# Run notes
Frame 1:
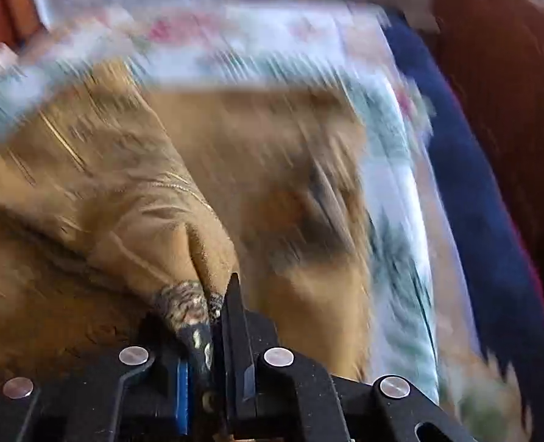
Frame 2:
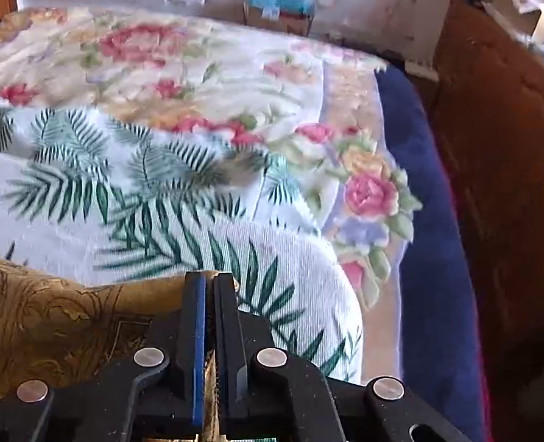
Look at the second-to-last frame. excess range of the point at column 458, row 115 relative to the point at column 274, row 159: 57.6 centimetres.
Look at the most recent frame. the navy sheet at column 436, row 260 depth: 61.2 centimetres.
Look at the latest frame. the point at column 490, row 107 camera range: 122.4 centimetres.
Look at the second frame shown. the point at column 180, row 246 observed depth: 22.4 centimetres.
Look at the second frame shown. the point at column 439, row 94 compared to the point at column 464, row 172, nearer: The point at column 464, row 172.
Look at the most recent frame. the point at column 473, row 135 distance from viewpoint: 133.8 centimetres.
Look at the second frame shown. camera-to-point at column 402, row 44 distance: 169.0 centimetres.
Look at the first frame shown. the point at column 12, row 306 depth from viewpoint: 16.1 centimetres.
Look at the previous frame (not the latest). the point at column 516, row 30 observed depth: 110.3 centimetres.
